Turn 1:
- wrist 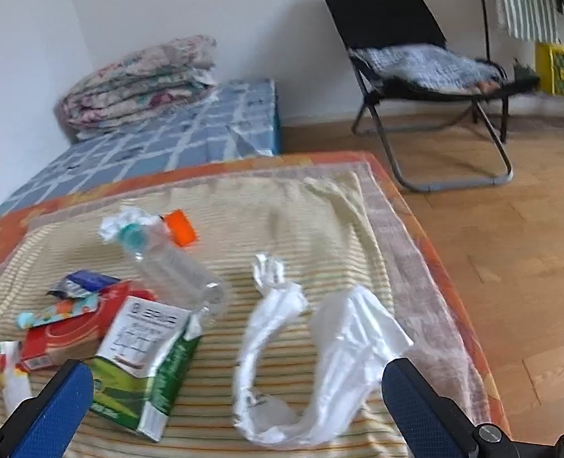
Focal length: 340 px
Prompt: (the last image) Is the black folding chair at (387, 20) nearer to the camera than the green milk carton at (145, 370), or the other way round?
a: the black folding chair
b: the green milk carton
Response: b

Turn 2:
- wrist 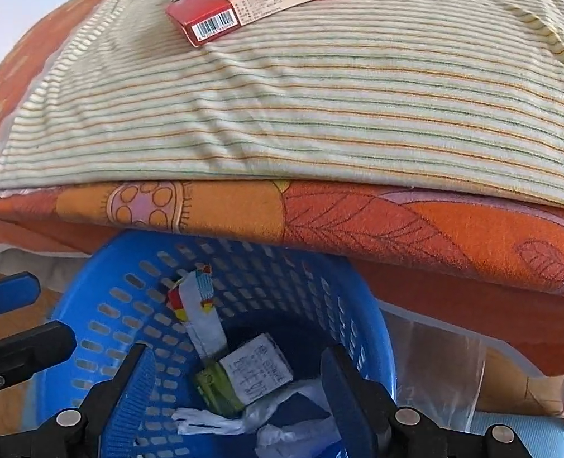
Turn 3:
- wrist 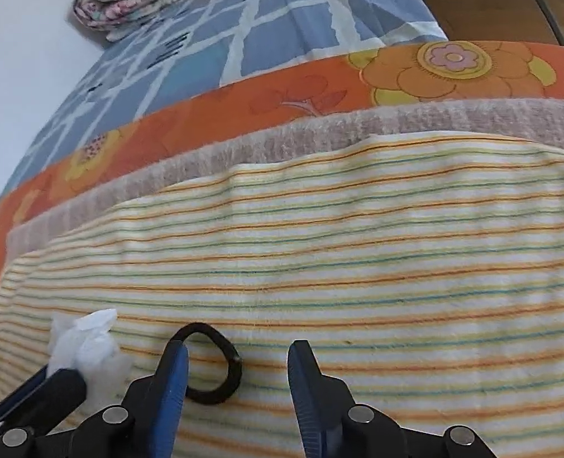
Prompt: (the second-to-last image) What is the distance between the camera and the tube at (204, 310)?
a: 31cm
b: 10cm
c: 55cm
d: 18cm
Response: a

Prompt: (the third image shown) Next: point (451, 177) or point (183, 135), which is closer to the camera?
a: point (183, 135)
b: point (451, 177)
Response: b

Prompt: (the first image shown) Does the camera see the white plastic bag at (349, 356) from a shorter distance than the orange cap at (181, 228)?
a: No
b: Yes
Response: b

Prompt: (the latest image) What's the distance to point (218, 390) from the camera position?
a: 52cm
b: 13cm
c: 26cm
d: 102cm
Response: b

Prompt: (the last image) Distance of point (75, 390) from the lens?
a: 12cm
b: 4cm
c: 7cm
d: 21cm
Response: a

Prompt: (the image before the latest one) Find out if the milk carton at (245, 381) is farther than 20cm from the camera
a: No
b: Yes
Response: b

